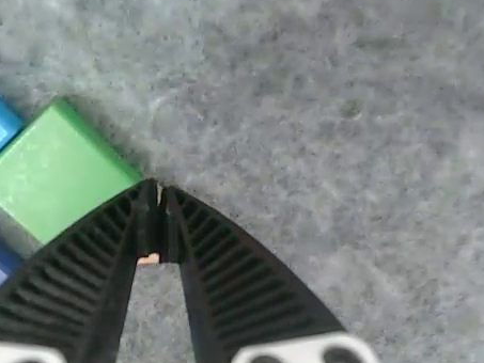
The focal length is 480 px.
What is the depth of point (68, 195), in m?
0.14
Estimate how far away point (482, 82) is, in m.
0.14
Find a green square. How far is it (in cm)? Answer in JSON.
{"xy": [57, 171], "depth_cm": 14.1}
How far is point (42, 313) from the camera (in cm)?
8.2
